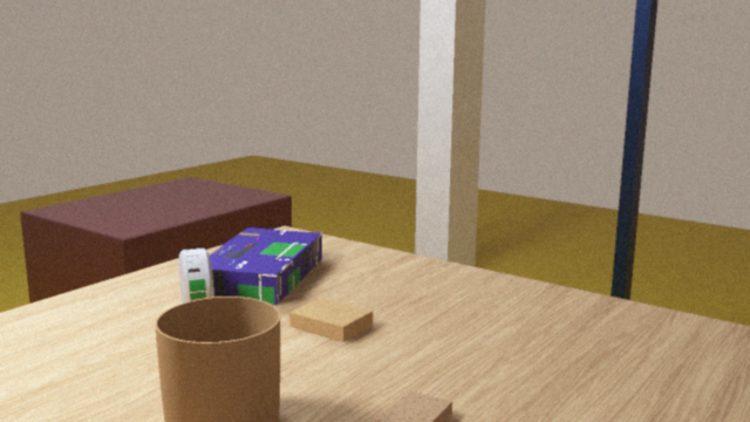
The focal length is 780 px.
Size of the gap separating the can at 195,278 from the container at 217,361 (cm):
19.8
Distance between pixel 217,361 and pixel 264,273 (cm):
37.4
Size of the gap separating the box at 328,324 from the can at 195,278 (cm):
10.0
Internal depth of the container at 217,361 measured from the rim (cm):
10.3
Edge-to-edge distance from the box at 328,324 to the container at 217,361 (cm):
16.4
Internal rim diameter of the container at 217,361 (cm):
11.1
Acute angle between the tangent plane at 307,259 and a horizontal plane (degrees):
90
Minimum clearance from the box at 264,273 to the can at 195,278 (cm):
0.6
